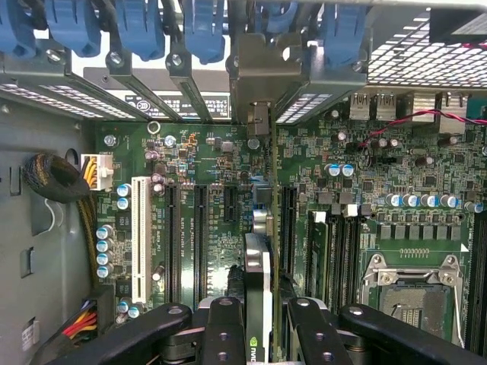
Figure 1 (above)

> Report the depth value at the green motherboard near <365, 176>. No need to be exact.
around 215 mm
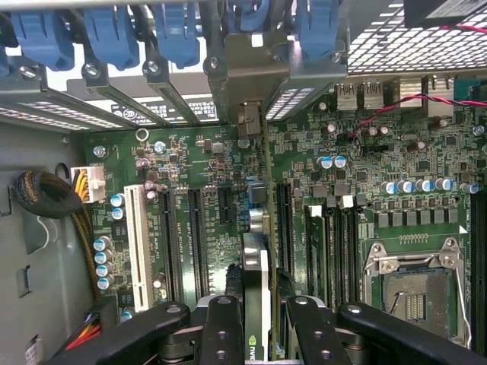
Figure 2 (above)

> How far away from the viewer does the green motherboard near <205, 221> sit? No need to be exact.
around 213 mm
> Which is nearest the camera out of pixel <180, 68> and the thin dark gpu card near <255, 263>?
pixel <180, 68>
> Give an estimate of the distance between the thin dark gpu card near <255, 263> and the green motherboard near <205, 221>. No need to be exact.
around 87 mm
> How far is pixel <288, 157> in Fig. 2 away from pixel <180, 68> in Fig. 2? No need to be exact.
around 128 mm
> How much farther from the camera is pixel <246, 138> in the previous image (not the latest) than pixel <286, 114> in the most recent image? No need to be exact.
30 mm
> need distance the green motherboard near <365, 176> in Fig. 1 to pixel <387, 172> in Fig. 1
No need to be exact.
around 17 mm
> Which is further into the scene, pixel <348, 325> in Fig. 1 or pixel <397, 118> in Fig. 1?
pixel <397, 118> in Fig. 1
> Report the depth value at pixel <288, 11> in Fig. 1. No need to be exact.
around 88 mm
